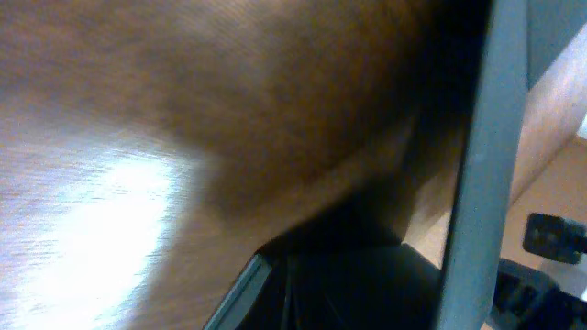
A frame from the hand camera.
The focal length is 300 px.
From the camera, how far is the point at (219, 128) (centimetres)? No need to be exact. The point at (219, 128) sits about 9 cm away.
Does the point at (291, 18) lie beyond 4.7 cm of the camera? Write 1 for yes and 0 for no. 1
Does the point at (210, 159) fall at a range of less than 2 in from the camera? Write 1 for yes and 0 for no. 0
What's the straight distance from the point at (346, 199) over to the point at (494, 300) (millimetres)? That's roughly 224 mm.
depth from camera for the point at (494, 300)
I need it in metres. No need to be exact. Close to 0.28 m.
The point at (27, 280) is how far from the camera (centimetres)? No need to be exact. It's about 8 cm away.
